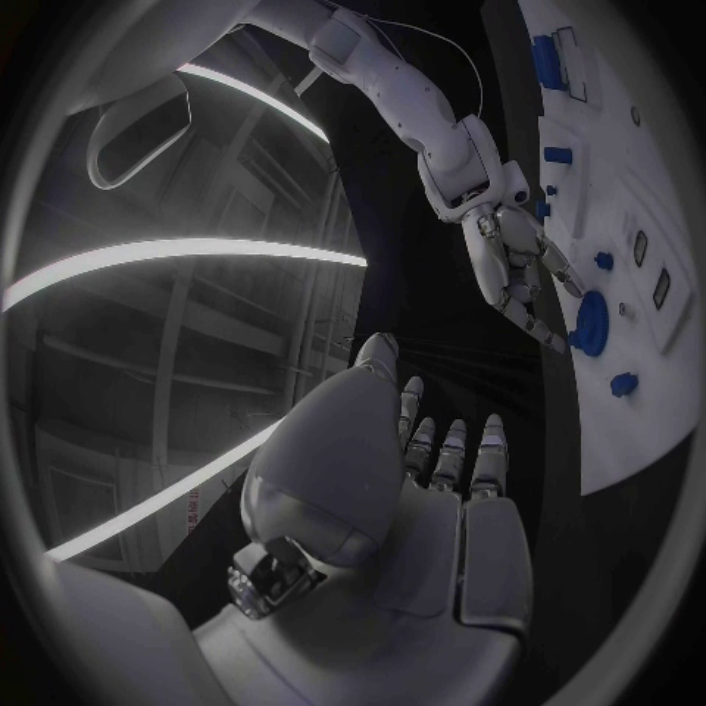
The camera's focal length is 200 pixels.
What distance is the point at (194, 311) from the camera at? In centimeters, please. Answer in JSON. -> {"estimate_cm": 162.6}
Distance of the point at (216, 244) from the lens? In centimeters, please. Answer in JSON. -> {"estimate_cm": 121.0}
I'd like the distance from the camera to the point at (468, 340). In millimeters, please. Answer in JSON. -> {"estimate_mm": 1030}
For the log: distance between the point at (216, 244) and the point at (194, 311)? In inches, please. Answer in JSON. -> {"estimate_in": 31.1}
